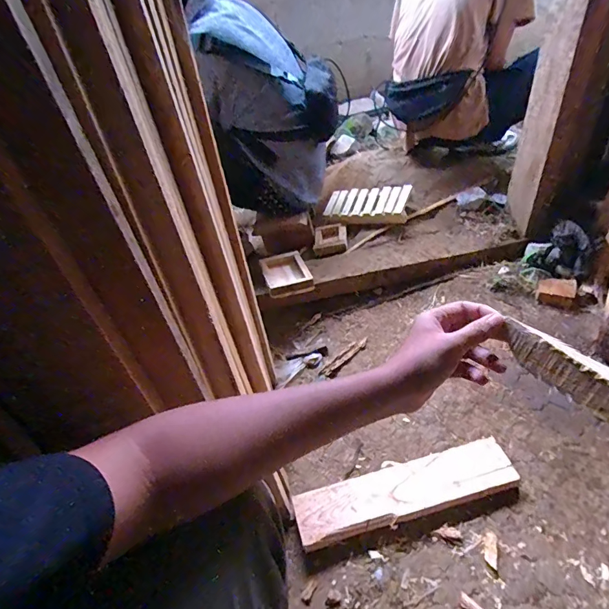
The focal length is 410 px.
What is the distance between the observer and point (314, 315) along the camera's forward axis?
116.2 cm

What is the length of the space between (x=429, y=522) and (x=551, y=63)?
42.42 inches

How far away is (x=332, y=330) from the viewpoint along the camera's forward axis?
45.20 inches

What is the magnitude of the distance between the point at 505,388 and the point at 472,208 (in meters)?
0.636

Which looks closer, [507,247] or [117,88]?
[117,88]

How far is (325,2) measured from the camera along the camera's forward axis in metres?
1.588

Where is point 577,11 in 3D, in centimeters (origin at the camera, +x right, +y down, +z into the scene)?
(60.4, -64.7, 90.8)

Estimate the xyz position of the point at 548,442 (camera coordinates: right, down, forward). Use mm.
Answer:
(495, 280, 834)

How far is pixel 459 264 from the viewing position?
1.228 m

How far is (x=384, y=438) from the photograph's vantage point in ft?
2.896

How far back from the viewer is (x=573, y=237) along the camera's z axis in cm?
115.8

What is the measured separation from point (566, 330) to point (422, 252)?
1.419 feet

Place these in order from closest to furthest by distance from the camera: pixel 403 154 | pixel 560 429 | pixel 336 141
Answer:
pixel 560 429 < pixel 403 154 < pixel 336 141

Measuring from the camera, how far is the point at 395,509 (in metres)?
0.737

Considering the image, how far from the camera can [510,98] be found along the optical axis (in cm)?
132.2

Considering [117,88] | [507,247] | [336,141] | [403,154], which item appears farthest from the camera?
[336,141]

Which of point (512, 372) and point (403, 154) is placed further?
point (403, 154)

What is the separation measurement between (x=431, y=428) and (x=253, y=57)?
3.210 feet

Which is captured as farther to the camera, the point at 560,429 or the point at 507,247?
the point at 507,247

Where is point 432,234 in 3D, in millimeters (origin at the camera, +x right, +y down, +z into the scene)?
(402, -220, 1285)

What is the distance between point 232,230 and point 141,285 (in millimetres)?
417

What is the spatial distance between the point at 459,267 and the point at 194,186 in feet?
2.961

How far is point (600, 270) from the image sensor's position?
111.5 cm
